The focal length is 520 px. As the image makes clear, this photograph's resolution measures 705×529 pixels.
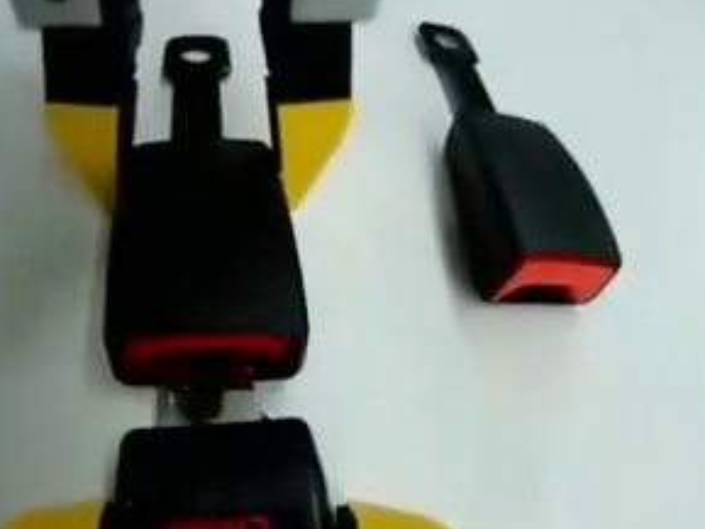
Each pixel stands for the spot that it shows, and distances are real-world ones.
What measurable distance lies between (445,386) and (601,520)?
7.8cm

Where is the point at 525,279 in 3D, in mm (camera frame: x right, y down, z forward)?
(56, 4, 160)

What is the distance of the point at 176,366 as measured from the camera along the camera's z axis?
118 mm

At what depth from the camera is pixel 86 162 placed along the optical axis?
131 millimetres

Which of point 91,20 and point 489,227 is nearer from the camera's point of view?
point 91,20

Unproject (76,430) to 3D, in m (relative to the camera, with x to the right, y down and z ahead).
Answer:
(-0.073, 0.046, 0.120)

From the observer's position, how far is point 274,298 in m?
0.122

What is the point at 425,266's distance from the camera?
0.578ft

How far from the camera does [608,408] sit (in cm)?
16.9

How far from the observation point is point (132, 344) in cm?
10.8

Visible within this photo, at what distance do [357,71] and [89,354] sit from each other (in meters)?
0.163

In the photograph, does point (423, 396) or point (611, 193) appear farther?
point (611, 193)

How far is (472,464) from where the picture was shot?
146 mm

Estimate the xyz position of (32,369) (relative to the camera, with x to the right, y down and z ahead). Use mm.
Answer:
(-89, 30, 124)

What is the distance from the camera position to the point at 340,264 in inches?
6.60

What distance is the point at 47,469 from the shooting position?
0.113 meters

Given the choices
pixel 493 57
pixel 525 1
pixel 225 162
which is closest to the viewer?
pixel 225 162

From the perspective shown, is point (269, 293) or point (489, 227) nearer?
point (269, 293)

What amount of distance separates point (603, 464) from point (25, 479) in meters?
0.184

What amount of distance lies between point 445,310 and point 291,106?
8.2 centimetres

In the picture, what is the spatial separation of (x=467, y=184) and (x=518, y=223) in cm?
2.9

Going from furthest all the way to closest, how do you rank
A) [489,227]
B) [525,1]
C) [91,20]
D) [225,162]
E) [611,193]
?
[525,1]
[611,193]
[489,227]
[225,162]
[91,20]

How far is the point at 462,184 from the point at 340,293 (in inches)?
2.43
